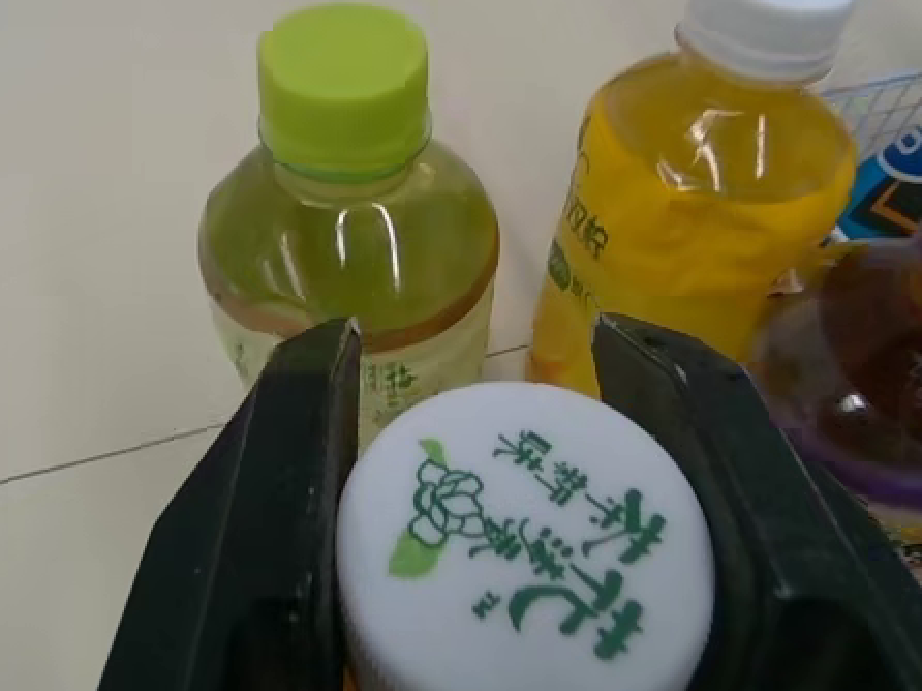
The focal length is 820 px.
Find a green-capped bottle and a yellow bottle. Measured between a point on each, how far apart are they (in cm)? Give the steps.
Green-capped bottle: at (352, 216), depth ≈ 14.9 cm
Yellow bottle: at (716, 168), depth ≈ 16.8 cm
Gap across the image ≈ 7.4 cm
Depth gap = 16.8 − 14.9 = 1.9 cm
Straight-line distance = √(gap across the image² + depth gap²) = √(7.4² + 1.9²) = 7.6 cm
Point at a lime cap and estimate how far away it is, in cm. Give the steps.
Pixel: (344, 67)
Opposite edges: (259, 88), (426, 88)
Span in the image = 426 − 259 = 167 px
Actual span ≈ 2.8 cm
Distance = focal length × actual span / span in the image = 820 × 2.8 / 167 = 13.7 cm
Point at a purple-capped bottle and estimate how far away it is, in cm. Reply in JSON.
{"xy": [912, 371], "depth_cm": 13.2}
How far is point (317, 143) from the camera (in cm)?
13.6
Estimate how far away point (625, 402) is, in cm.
9.0
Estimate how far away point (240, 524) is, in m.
0.062
